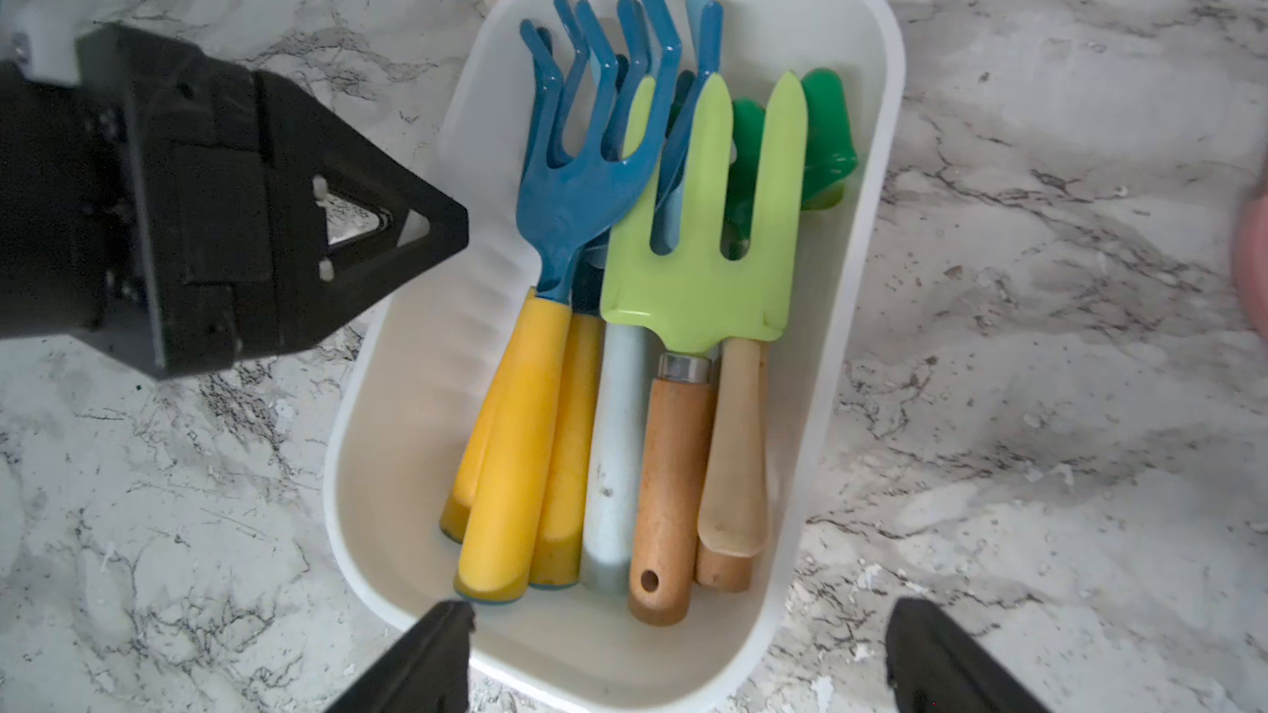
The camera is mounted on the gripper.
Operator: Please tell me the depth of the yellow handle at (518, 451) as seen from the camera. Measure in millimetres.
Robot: The camera is 184 mm from the yellow handle at (518, 451).
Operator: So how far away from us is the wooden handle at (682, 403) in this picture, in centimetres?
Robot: Roughly 17.7 cm from the viewpoint.
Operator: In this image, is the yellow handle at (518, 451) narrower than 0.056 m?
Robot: Yes.
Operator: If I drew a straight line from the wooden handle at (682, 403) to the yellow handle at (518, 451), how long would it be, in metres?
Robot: Roughly 0.061 m in a straight line.
